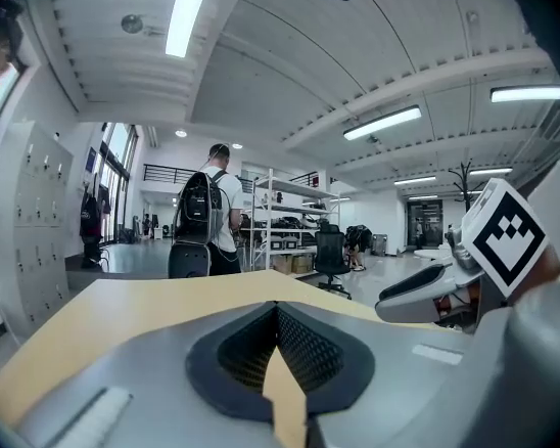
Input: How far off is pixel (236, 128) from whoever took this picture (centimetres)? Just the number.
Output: 249.5
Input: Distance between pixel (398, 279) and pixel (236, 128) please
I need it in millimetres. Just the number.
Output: 4386
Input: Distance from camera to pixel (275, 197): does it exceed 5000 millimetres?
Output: No.
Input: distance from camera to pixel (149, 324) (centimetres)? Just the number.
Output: 28.4
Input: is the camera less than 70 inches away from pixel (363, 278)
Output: No.
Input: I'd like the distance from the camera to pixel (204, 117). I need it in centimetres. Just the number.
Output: 210.8
